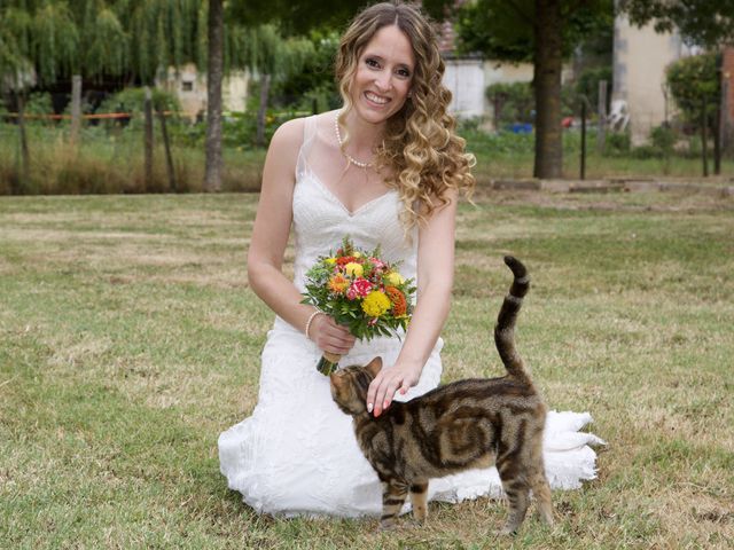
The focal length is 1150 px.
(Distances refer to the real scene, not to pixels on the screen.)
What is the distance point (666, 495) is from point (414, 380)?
1186 mm

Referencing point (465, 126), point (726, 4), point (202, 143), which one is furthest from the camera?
point (465, 126)

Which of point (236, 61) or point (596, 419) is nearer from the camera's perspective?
point (596, 419)

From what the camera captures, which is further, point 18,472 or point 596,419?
point 596,419

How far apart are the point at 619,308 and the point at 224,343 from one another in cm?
301

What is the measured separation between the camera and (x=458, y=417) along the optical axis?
11.9 ft

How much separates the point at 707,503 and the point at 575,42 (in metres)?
41.0

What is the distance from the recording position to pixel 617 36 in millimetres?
36875

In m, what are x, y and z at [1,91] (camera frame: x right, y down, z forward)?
(-8.79, -4.43, 27.62)

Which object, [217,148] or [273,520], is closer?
[273,520]

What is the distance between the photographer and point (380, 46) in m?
4.03

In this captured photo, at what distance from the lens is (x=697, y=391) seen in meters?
5.82

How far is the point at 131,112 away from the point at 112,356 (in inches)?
684

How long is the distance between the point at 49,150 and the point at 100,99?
13.2 metres

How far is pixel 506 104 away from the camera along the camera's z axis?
3681cm

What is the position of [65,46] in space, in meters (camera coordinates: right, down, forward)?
(-6.99, -5.31, 26.64)

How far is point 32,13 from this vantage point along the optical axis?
87.5ft

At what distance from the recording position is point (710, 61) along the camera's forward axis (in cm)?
3347

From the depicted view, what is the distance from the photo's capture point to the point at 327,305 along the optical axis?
3.81 metres

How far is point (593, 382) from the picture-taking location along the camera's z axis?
607cm

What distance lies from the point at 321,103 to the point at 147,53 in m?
4.34

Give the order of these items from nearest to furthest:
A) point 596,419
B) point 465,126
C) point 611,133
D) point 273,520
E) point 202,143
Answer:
1. point 273,520
2. point 596,419
3. point 202,143
4. point 611,133
5. point 465,126

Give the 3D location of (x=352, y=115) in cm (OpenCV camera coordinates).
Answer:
(-6, -61, 441)
